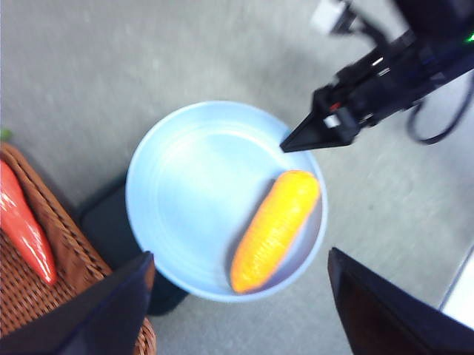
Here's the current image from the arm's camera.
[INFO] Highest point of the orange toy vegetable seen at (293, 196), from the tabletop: 80 mm
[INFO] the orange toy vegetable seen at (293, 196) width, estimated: 49 mm
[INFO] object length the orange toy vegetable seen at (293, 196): 153 mm
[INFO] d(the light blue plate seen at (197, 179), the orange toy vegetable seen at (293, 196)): 124 mm
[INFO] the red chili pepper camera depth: 342 mm
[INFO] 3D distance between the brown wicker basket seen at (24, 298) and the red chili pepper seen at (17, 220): 82 mm
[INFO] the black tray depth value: 400 mm
